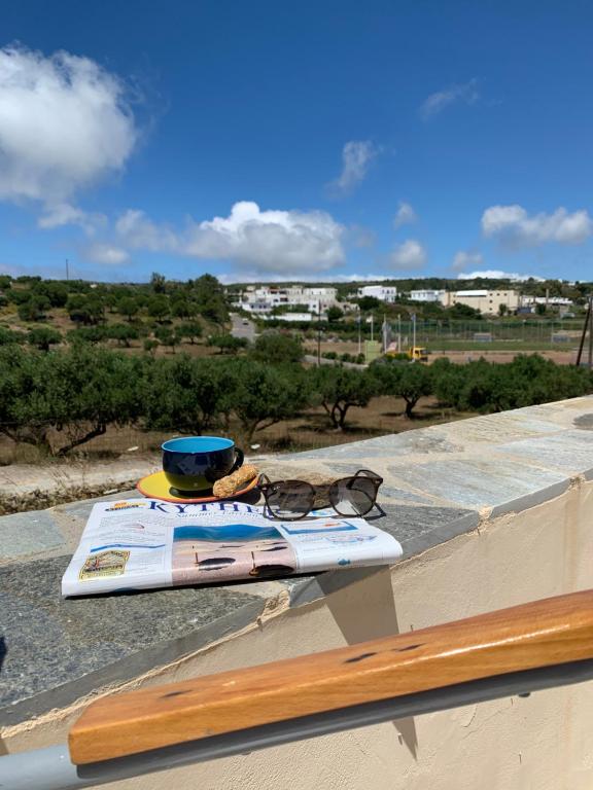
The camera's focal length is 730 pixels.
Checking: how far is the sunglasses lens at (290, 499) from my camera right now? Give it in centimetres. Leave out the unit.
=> 87.0
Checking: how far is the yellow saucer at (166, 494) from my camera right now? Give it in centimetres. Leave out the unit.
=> 90.0
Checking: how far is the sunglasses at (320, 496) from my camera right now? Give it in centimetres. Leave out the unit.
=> 89.5
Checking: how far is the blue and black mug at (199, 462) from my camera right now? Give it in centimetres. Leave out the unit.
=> 89.3
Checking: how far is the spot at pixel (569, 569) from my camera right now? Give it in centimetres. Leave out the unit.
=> 106.4
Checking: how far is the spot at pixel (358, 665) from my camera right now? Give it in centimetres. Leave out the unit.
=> 44.0
